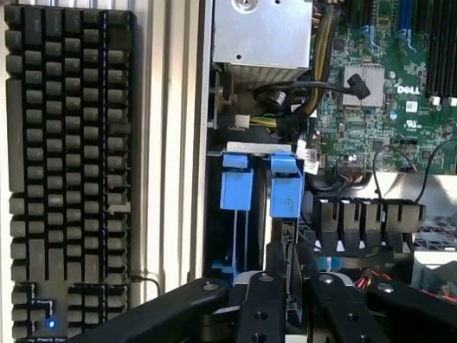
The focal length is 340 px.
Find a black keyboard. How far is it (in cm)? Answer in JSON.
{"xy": [69, 58], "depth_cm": 33.6}
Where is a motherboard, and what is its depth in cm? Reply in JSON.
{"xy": [437, 32], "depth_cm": 37.3}
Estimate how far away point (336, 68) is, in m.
0.371
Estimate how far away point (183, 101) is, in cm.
38.0
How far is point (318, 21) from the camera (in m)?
0.325
